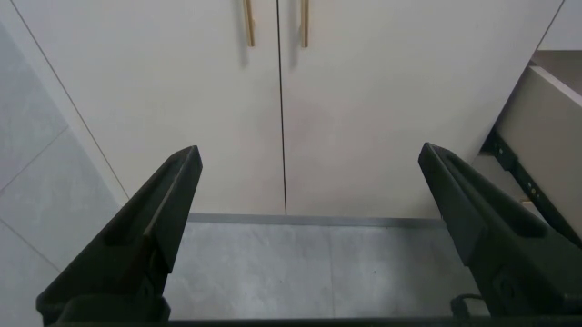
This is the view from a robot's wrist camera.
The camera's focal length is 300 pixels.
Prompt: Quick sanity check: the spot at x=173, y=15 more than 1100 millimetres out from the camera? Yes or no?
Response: No

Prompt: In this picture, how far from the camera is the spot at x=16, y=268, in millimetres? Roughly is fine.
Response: 505

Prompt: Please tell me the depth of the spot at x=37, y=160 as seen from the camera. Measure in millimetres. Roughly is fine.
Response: 536

